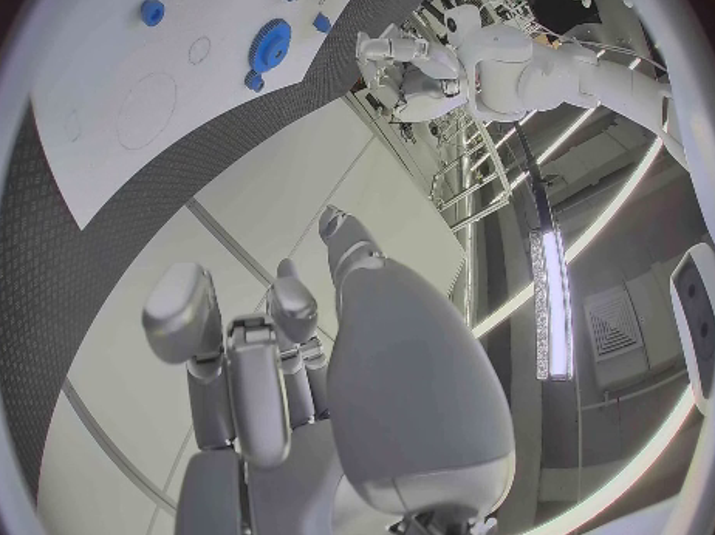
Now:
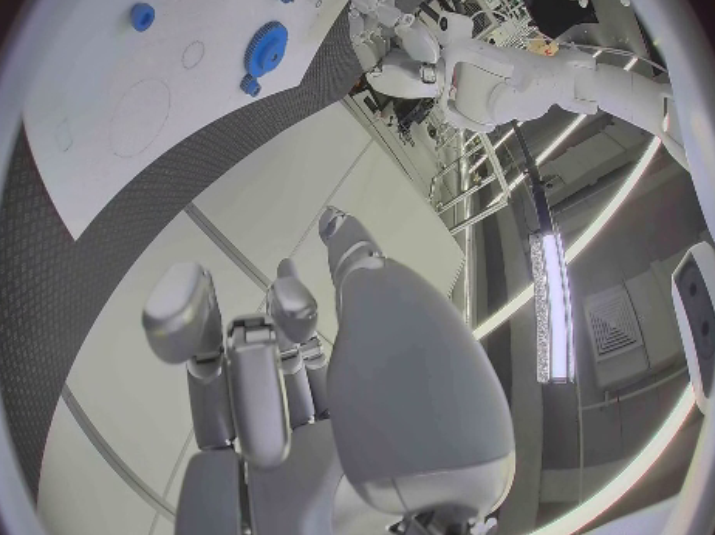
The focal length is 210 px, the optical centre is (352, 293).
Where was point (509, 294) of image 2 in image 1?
[510, 293]
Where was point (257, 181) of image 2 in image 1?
[259, 177]
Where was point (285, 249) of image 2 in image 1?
[286, 247]
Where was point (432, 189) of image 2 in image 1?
[434, 186]
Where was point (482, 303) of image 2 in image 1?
[482, 302]
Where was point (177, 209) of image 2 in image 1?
[180, 202]
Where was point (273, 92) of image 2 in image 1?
[276, 87]
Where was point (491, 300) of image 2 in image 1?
[491, 298]
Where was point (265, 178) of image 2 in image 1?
[267, 174]
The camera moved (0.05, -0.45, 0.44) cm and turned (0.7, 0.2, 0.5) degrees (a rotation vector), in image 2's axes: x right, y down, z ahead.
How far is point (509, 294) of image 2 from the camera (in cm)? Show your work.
Match in image 1: (510, 293)
Lens distortion: too large to triangulate
Depth ≈ 215.3 cm
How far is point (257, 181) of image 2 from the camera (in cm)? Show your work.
Match in image 1: (259, 177)
Lens distortion: too large to triangulate
Depth ≈ 90.9 cm
